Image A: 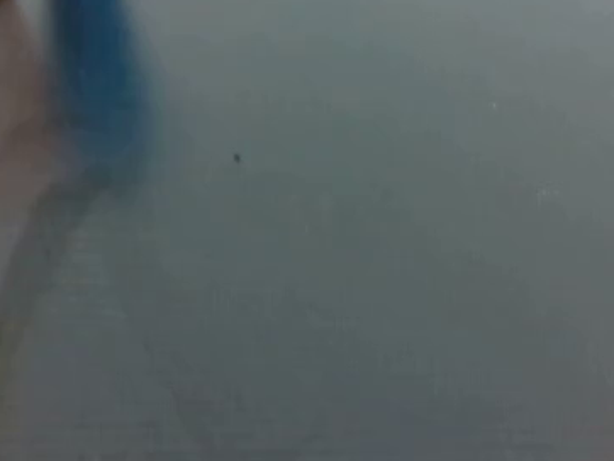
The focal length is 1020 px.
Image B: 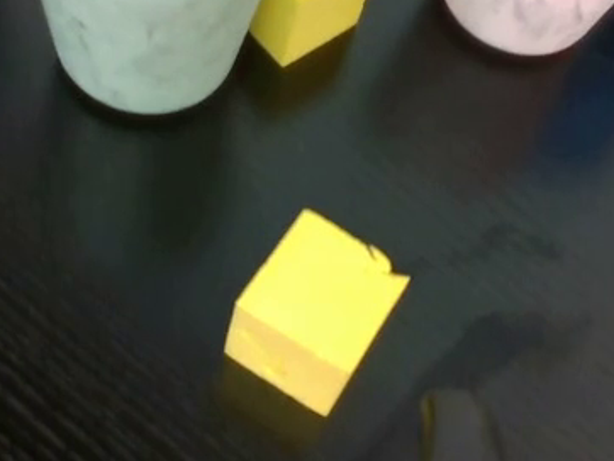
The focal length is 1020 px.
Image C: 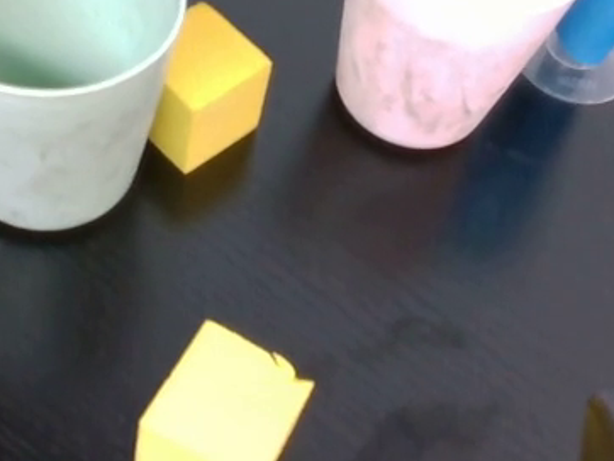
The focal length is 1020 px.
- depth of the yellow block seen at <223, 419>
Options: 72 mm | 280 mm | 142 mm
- 280 mm
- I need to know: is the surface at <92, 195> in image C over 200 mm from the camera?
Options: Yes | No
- Yes
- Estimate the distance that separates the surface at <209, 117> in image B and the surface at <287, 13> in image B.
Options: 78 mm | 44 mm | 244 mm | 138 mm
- 44 mm
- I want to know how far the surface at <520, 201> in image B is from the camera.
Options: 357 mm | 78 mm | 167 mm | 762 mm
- 357 mm
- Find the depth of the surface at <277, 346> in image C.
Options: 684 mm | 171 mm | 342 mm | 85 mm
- 342 mm
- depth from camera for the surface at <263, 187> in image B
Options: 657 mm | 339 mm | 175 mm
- 339 mm
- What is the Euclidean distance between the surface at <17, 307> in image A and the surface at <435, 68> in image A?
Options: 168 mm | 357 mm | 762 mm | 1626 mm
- 168 mm
